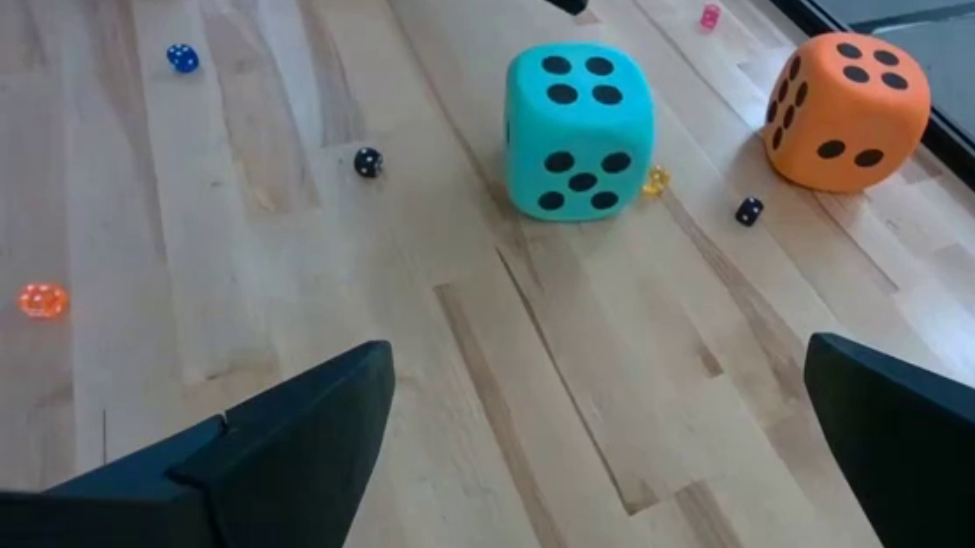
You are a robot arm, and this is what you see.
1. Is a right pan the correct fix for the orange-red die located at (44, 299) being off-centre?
no
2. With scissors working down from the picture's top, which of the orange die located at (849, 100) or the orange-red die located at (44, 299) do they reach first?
the orange die
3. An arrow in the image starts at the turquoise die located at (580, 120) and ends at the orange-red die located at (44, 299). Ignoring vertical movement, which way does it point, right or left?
left
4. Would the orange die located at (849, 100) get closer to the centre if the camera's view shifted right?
yes
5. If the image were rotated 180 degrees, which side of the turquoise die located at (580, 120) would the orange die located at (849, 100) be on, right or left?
left
